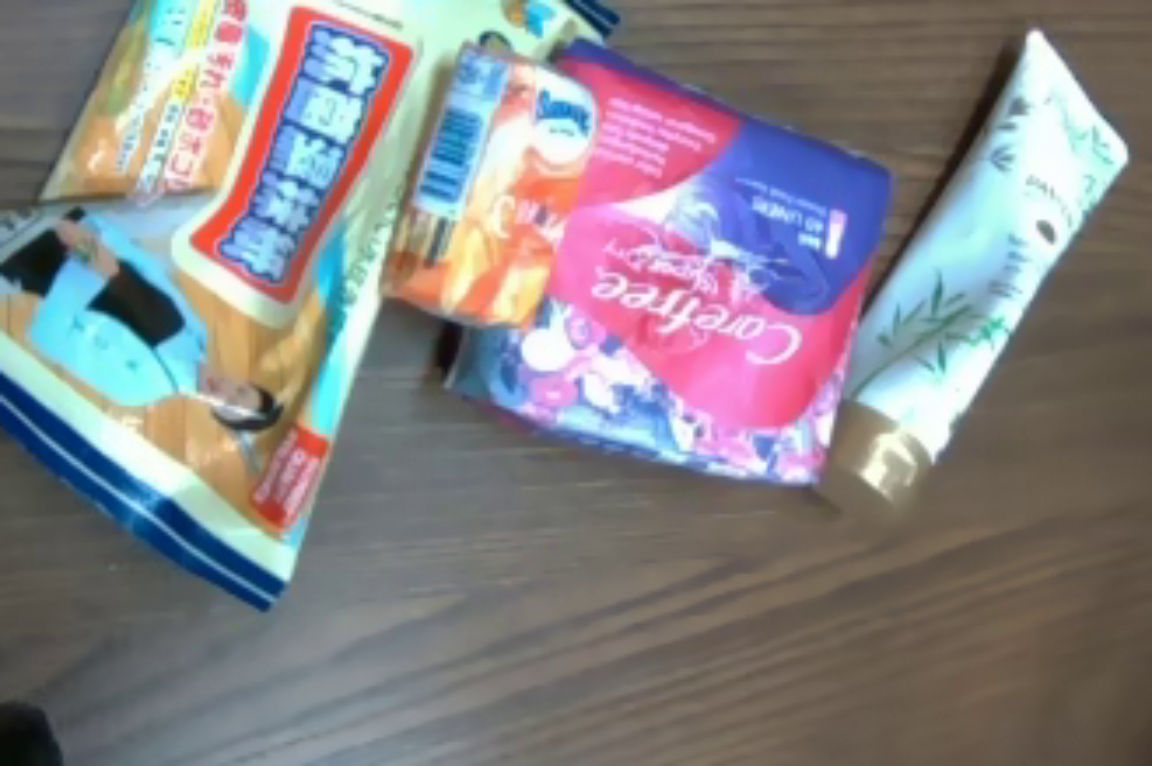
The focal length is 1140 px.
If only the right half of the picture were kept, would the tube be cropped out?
no
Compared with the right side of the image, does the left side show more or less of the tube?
less
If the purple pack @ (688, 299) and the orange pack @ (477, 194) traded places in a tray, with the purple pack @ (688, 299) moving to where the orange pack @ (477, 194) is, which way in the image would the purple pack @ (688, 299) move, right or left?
left
